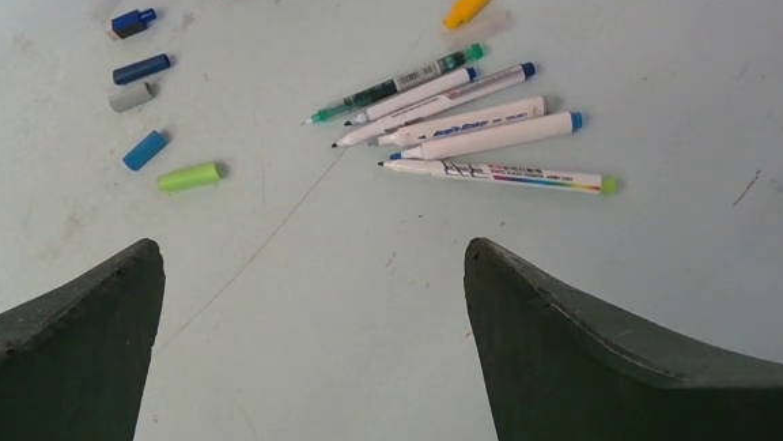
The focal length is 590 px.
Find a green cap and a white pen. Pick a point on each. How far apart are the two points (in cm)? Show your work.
Green cap: at (200, 174), depth ≈ 38.2 cm
White pen: at (563, 123), depth ≈ 33.7 cm
Gap in the image plane ≈ 22.0 cm
Depth gap = 38.2 - 33.7 = 4.5 cm
Straight-line distance = sqrt(gap in the image plane^2 + depth gap^2) = sqrt(22.0^2 + 4.5^2) = 22.5 cm
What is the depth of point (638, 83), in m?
0.345
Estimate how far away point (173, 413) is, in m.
0.338
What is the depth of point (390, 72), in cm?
38.6
